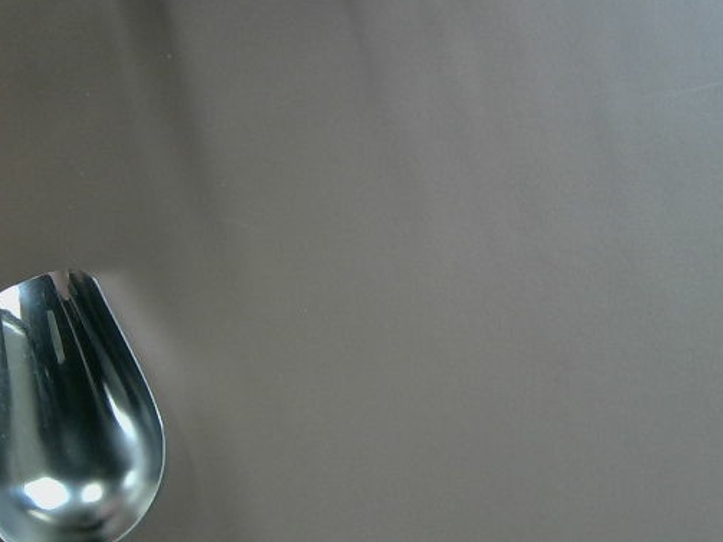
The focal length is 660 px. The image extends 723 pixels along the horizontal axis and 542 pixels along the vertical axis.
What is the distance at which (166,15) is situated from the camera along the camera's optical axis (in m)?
0.376

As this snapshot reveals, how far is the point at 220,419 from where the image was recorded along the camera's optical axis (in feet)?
1.240

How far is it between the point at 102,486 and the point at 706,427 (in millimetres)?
338

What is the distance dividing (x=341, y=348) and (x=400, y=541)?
114mm

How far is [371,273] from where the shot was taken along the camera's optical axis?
383 mm

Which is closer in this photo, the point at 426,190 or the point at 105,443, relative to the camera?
the point at 105,443

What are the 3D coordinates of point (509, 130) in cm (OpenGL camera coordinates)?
(8.6, 8.2, -38.6)

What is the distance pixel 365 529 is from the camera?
382mm

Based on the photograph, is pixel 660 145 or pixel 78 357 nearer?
pixel 78 357

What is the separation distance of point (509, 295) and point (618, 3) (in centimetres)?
18.5

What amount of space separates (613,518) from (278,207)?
263mm

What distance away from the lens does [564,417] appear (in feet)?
1.274

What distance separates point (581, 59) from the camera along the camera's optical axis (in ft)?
1.274

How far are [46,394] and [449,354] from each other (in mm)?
219

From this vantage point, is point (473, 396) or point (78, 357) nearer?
point (78, 357)

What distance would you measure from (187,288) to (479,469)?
0.196 meters

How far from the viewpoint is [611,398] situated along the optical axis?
390mm

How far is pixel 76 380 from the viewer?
1.150 feet

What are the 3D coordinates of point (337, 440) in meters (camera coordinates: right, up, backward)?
(-0.014, -0.096, -0.381)

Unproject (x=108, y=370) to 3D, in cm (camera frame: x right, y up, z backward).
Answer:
(-13.3, -5.2, -35.1)

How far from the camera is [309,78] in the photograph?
380 mm
